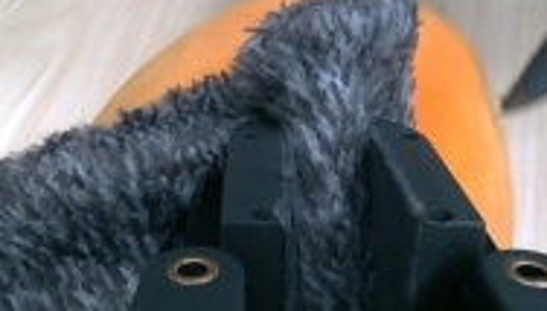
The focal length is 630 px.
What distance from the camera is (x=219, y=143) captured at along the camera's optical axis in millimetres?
99

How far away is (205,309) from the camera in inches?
2.54

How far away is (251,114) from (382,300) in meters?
0.035

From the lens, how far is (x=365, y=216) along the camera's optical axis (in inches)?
3.72

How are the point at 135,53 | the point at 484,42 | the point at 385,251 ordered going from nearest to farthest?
the point at 385,251 → the point at 135,53 → the point at 484,42

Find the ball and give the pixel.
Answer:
(469, 91)

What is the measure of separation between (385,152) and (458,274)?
0.87 inches

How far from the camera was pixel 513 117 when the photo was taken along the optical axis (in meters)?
0.293

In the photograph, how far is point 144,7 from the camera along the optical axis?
0.284 metres

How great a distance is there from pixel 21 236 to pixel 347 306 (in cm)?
5.0

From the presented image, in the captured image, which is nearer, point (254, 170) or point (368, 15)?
point (254, 170)

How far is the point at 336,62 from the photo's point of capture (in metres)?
0.099

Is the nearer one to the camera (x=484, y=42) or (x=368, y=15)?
(x=368, y=15)

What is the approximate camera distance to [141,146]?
0.098 metres

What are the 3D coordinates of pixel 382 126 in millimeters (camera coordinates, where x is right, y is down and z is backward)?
(17, -5, -100)

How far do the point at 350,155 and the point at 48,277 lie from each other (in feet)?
0.162

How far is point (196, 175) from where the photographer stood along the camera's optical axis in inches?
3.85

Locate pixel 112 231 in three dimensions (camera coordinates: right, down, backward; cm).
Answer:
(-2.5, 1.1, -9.7)
